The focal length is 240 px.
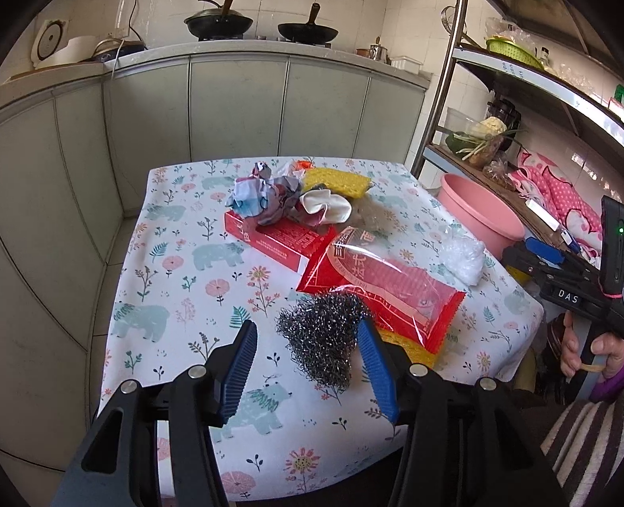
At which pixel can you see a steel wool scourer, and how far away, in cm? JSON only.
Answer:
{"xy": [324, 338], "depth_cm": 15.3}

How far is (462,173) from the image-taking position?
605 mm

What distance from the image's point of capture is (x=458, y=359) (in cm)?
17.7

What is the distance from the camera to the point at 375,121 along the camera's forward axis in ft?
3.59

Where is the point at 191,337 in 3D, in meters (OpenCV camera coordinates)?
(-0.095, 0.066, 0.169)

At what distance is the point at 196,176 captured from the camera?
35.5 cm

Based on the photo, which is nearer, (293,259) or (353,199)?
(293,259)

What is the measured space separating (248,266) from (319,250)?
7.8 cm

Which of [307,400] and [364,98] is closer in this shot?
[307,400]

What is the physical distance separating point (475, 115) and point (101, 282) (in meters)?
1.72

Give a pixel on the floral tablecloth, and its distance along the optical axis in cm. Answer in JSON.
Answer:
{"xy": [172, 271], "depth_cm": 21.5}

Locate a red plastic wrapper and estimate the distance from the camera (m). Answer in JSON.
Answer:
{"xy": [375, 279], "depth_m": 0.181}

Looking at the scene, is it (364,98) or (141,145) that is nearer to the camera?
(141,145)

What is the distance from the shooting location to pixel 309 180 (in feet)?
0.89

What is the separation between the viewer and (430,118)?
66.5cm

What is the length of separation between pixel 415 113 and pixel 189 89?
1131 mm

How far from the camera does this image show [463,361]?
173 millimetres

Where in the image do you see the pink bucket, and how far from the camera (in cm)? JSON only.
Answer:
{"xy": [475, 219], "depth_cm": 36.0}

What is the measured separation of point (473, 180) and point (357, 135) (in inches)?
27.98

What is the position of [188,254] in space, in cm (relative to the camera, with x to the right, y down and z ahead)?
(-13.0, 0.0, 23.5)

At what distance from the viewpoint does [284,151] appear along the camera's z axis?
106.0cm
